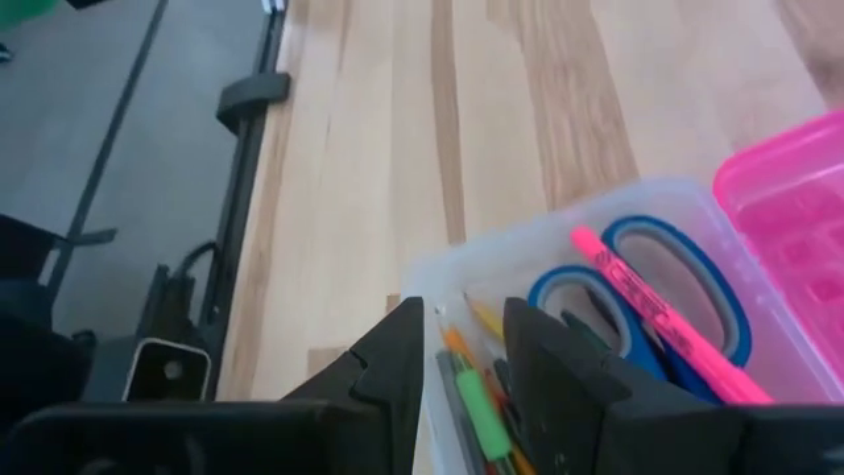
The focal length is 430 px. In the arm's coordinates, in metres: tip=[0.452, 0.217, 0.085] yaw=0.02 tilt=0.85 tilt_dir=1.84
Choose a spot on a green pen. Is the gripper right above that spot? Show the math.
Green pen: at (478, 409)
Spot straight below the gripper: (505, 374)
Offset right in the image: about -0.012 m
Offset up in the image: about -0.016 m
Image right, in the arm's axes = (cos(yaw), sin(yaw)) = (cos(0.02), sin(0.02)) = (1.000, 0.020)
Image up, in the arm's axes = (-sin(yaw), cos(yaw)) = (-0.020, 1.000)
Move = offset right * image right + offset up * image up = -0.012 * (1.000, 0.020) + (-0.016) * (-0.020, 1.000) = (-0.012, -0.016) m
Goal = tip + move = (0.452, 0.217) + (-0.012, -0.016) = (0.440, 0.201) m
Length of the move = sqrt((-0.012)^2 + (-0.016)^2) = 0.02000 m
Lined up (within 0.02 m)? 0.02000 >= 0.02, so no
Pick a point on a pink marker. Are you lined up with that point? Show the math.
Pink marker: at (654, 317)
Spot straight below the gripper: (505, 374)
Offset right in the image: about 0.060 m
Offset up in the image: about 0.014 m
Image right, in the arm's axes = (cos(yaw), sin(yaw)) = (cos(0.02), sin(0.02)) = (1.000, 0.020)
Image up, in the arm's axes = (-sin(yaw), cos(yaw)) = (-0.020, 1.000)
Move = offset right * image right + offset up * image up = 0.060 * (1.000, 0.020) + 0.014 * (-0.020, 1.000) = (0.060, 0.015) m
Goal = tip + move = (0.452, 0.217) + (0.060, 0.015) = (0.512, 0.232) m
Length of the move = sqrt(0.060^2 + 0.015^2) = 0.062 m
Lined up (within 0.02 m)? 0.062 >= 0.02, so no
